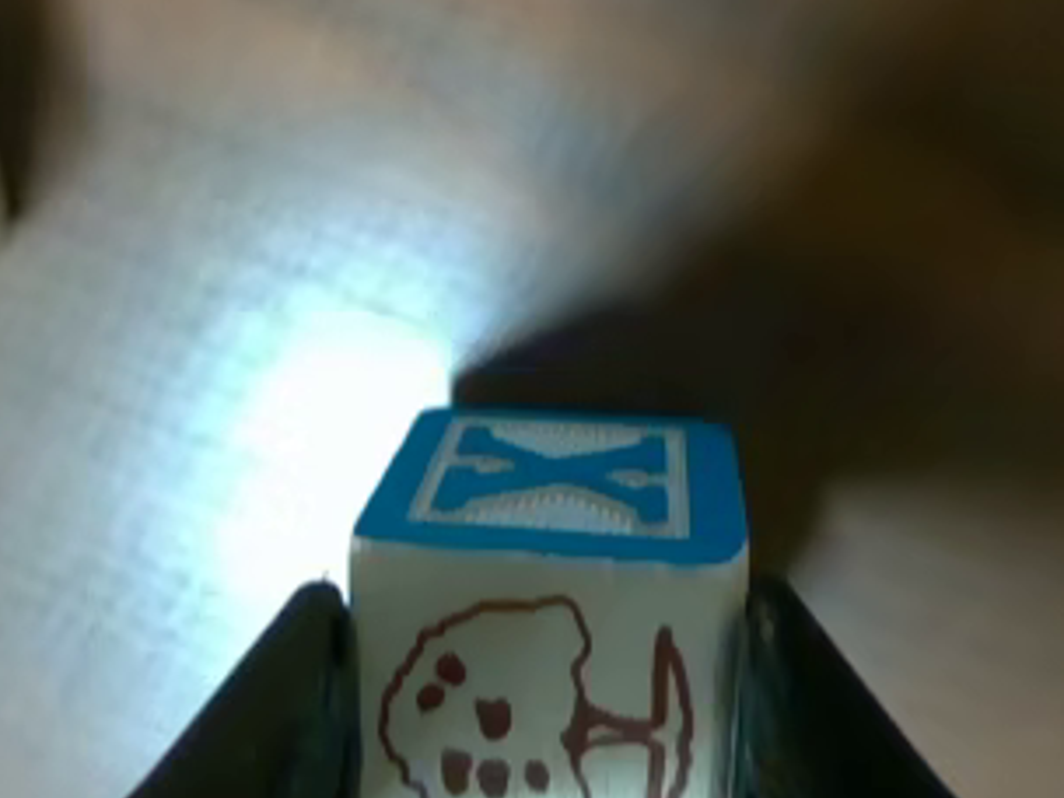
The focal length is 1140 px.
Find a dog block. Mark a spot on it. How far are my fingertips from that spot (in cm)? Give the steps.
Where the fingertips would meet: at (522, 681), depth ≈ 9.5 cm
Dog block: at (547, 561), depth ≈ 7.7 cm
Ahead = object depth − fingertip depth = 7.7 − 9.5 = -1.8 cm
Right of the fingertips ≈ 0.2 cm
Down from the fingertips ≈ -1.5 cm
Total distance = √(ahead² + right² + down²) = √((-1.8)² + 0.2² + (-1.5)²) = 2.4 cm
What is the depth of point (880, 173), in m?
0.102
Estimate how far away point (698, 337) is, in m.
0.110
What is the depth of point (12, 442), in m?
0.131
